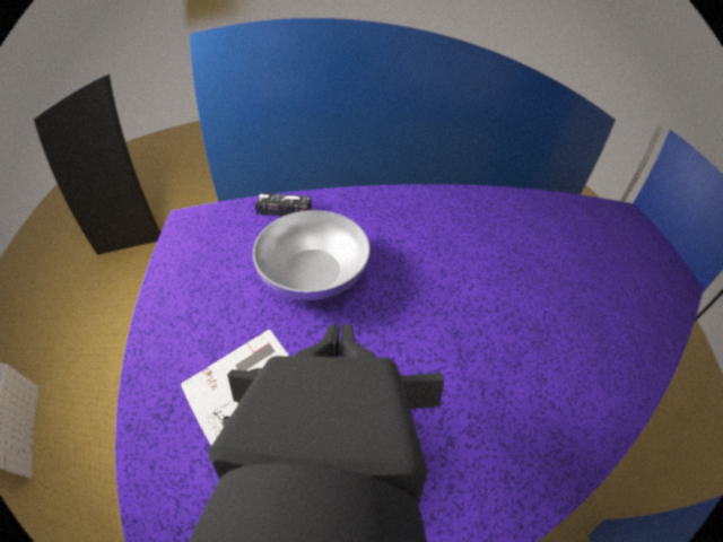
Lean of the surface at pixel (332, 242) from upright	56°
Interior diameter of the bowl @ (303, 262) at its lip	12 centimetres
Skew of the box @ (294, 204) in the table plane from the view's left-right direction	4°
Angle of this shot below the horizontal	48°
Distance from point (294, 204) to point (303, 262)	10 centimetres
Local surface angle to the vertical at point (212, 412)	90°
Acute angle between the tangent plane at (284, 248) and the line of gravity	56°
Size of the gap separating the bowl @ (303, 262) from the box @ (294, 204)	4 centimetres
